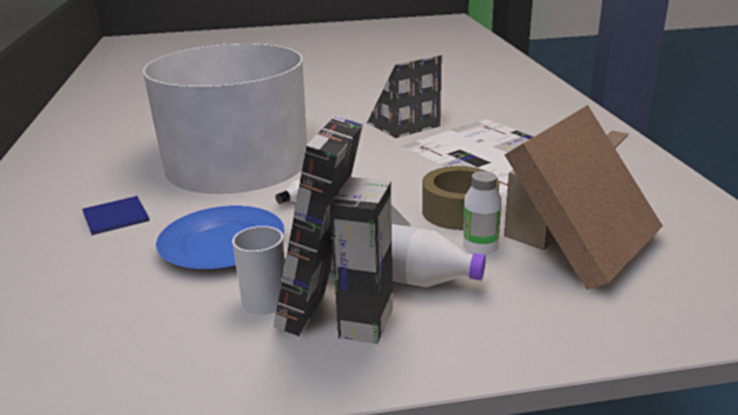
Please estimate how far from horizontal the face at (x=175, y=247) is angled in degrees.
21
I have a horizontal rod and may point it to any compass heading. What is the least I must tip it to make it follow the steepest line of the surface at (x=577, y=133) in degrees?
49
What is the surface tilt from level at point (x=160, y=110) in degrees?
89
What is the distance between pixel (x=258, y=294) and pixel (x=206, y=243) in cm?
18
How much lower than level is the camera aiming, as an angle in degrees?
27
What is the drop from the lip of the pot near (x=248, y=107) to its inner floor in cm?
17
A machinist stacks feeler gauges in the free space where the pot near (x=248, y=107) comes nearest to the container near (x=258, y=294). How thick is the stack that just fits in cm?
27
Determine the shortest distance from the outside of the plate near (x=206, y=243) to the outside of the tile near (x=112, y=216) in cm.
6
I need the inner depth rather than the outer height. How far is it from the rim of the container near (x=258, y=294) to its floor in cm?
8
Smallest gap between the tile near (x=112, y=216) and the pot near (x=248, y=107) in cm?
6
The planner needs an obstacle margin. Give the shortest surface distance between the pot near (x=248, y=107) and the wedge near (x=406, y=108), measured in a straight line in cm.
16
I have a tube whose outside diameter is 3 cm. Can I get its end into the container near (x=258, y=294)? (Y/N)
Y
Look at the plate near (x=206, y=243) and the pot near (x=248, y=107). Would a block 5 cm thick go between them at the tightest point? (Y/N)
Y
